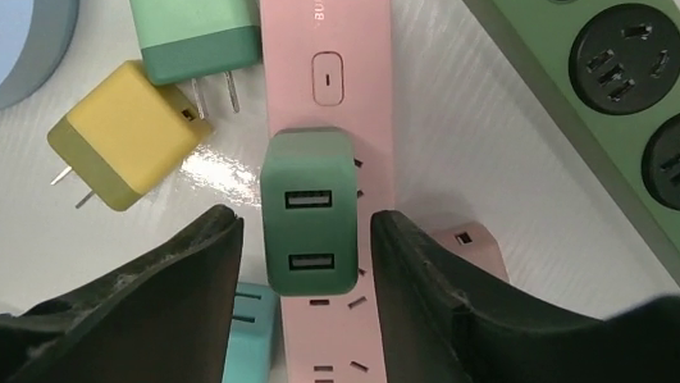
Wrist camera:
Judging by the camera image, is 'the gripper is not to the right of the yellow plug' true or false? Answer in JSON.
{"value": "false"}
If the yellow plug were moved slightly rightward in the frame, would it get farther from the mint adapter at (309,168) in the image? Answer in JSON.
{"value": "no"}
